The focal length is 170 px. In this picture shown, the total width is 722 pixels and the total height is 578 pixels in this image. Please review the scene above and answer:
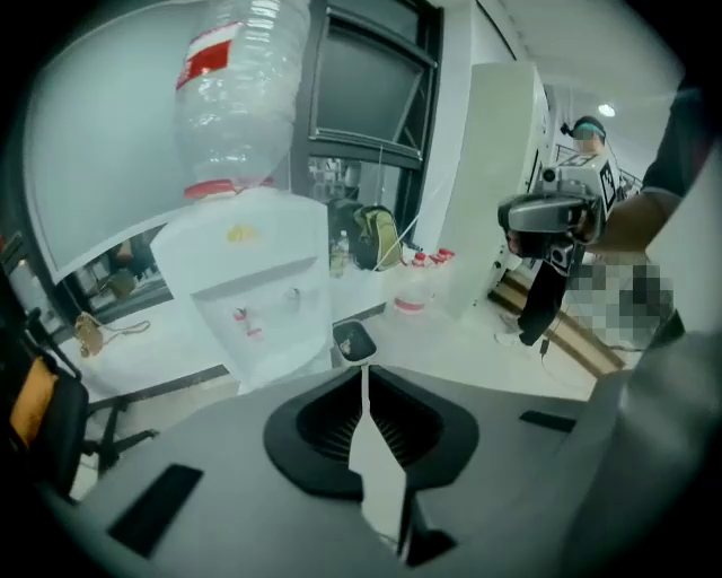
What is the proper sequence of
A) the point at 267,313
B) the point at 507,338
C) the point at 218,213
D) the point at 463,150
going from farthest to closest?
the point at 507,338 > the point at 463,150 > the point at 267,313 > the point at 218,213

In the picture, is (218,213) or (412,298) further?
(412,298)

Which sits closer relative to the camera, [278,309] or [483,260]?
[278,309]

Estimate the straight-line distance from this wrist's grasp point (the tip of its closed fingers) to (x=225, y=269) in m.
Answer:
0.265

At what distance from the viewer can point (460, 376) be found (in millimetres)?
848

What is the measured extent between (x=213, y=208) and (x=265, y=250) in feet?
0.342

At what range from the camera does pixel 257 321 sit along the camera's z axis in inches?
13.36

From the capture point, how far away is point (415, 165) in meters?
1.064

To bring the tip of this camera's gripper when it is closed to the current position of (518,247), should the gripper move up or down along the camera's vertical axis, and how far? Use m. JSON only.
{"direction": "up", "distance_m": 0.108}

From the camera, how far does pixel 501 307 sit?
1382mm

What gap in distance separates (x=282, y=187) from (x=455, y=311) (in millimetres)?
1436

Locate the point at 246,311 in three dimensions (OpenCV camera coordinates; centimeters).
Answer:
(-23.3, 4.8, 30.4)

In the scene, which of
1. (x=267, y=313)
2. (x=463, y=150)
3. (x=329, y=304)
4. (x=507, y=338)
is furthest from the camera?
(x=507, y=338)

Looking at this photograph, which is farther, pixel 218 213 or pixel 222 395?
pixel 222 395

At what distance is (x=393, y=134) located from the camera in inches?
41.09

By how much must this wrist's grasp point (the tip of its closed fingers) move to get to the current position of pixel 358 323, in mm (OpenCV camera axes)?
(-30, 142, 797)

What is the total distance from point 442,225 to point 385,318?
809 mm

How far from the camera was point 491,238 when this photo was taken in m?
0.892

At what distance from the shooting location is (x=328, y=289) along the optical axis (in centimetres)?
41.7

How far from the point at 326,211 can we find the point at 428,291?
0.842 metres

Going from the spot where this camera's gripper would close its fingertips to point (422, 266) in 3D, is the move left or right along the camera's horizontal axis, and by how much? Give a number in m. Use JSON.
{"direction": "right", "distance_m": 0.336}

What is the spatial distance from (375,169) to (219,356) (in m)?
1.373

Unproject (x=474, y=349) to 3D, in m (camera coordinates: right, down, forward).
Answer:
(0.763, 0.424, 1.004)

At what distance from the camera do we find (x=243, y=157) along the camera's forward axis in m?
0.216

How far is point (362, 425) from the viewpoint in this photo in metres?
0.649

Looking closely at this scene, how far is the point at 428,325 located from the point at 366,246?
71.5 cm

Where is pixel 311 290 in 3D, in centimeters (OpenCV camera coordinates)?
(-11.8, 0.8, 38.9)
